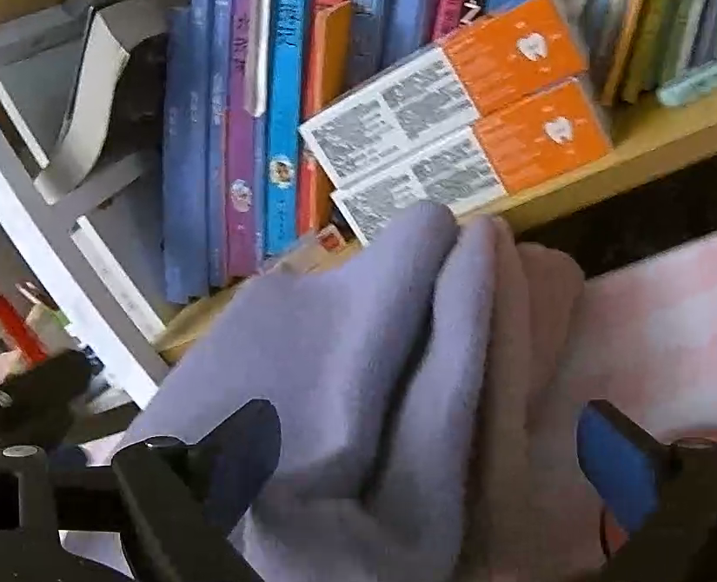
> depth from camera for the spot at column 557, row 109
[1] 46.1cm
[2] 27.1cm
[2]
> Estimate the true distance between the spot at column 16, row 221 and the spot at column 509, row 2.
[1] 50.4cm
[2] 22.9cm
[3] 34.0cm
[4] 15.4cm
[3]
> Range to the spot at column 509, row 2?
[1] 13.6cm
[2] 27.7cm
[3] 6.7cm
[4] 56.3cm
[2]
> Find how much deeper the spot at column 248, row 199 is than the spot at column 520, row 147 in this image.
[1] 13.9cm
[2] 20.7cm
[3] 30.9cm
[1]
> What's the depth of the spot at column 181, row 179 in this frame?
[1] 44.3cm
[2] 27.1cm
[1]
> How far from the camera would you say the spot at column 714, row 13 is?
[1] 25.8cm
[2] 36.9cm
[1]
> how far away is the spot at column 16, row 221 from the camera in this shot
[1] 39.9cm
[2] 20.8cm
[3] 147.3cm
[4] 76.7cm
[1]
